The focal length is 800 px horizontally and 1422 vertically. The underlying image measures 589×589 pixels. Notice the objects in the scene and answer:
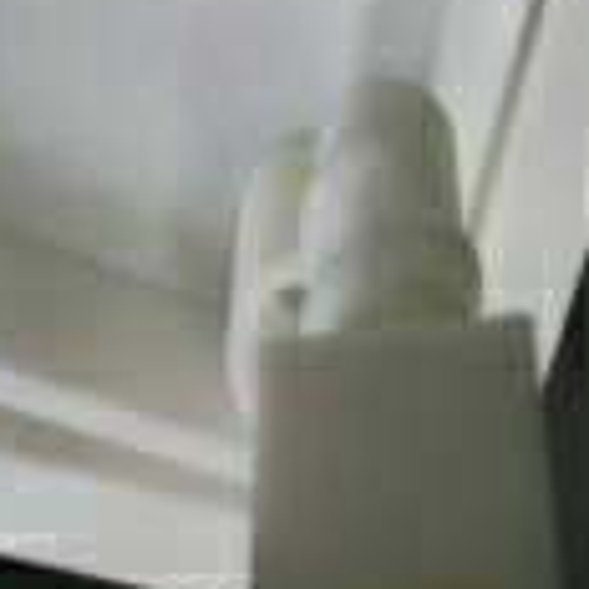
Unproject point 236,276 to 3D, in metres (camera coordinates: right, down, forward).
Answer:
(-0.013, -0.002, 0.178)

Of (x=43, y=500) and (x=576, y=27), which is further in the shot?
(x=43, y=500)

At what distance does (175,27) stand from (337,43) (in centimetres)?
3.5

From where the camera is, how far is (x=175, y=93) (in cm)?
17.9

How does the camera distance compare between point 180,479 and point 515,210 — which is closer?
point 515,210

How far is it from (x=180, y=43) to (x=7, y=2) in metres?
0.035

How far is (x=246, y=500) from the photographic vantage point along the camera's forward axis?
188 millimetres

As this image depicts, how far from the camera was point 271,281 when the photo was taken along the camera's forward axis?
0.551ft

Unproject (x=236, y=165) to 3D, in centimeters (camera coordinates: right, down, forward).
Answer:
(-1.3, -1.7, 18.5)

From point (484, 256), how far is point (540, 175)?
0.049ft

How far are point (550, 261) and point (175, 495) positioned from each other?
8.8 centimetres

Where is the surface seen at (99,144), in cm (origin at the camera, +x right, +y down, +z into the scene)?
(-4.4, -1.9, 18.4)

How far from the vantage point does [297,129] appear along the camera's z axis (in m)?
0.182

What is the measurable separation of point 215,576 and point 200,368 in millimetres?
30

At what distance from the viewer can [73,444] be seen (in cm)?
18.3

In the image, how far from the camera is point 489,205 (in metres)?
0.157

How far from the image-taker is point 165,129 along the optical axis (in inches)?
7.18

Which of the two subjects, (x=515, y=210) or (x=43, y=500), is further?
(x=43, y=500)

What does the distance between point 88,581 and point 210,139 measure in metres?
0.097

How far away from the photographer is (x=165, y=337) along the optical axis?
18.9 centimetres

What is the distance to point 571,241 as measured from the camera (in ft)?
0.517
